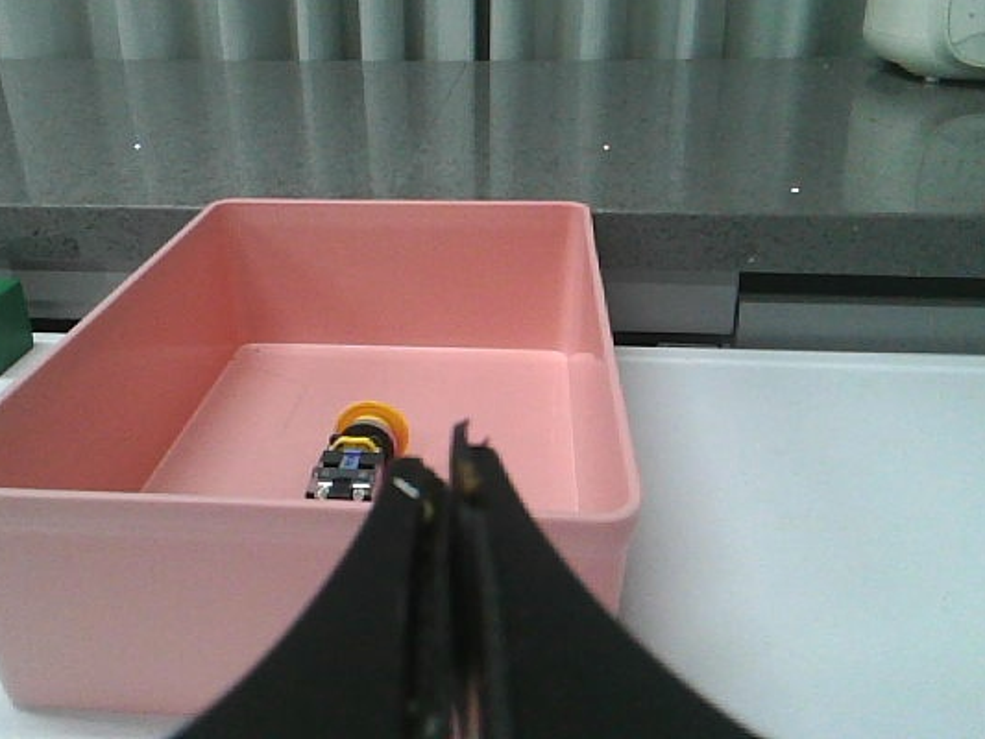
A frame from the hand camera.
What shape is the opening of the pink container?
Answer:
Rectangular
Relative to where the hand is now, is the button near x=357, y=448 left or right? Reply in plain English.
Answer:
The button near x=357, y=448? left.
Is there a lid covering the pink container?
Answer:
No
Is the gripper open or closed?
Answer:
Closed, or very nearly so
